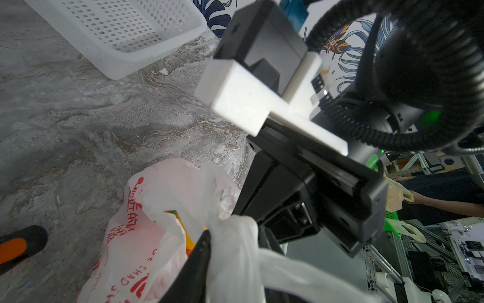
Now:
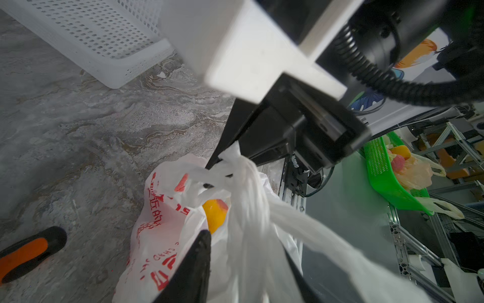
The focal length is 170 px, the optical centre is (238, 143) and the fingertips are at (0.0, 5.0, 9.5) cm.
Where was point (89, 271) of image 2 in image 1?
[69, 276]
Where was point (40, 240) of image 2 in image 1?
[18, 240]
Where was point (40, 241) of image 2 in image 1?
[18, 242]
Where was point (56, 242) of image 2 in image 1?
[36, 244]
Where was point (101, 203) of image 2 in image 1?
[88, 202]
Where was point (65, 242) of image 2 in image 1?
[45, 244]
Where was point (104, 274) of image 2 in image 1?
[85, 280]
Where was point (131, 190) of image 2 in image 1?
[122, 190]
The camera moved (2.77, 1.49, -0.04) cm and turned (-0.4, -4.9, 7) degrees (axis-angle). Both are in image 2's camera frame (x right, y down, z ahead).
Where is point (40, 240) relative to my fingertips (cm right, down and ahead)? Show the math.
Same point in image 1: (18, 240)
Lens distortion: small
Corrected for the turn = (18, 240) rotated by (0.4, 4.9, -7) degrees = (65, 252)
Disparity in x = 65 - 40 = 25 px
Pixels from centre = 65 - 238 = -173 px
Depth = (focal length * move right - pixels from centre * move ahead) / disparity = (170 * 2.77 - (-173) * (-0.04)) / 25 = (470.9 - 6.92) / 25 = 463.98 / 25 = 18.6 cm
Right of the camera ≈ -21.7 cm
Down from the camera ≈ 10.0 cm
Offset = (right, down, depth) - fingertips = (-21.7, 10.0, 18.6) - (0.0, 5.0, 9.5) = (-21.7, 5.0, 9.1) cm
Between the fingers? no
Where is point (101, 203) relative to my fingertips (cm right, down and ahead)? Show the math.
Same point in image 1: (88, 202)
Lens distortion: small
Corrected for the turn = (88, 202) rotated by (0.4, 4.9, -7) degrees = (120, 213)
Disparity in x = 120 - 101 = 19 px
Pixels from centre = 120 - 238 = -118 px
Depth = (focal length * move right - pixels from centre * move ahead) / disparity = (170 * 2.77 - (-118) * (-0.04)) / 19 = (470.9 - 4.72) / 19 = 466.18 / 19 = 24.5 cm
Right of the camera ≈ -19.8 cm
Down from the camera ≈ 8.1 cm
Offset = (right, down, depth) - fingertips = (-19.8, 8.1, 24.5) - (0.0, 5.0, 9.5) = (-19.8, 3.1, 15.0) cm
Between the fingers? no
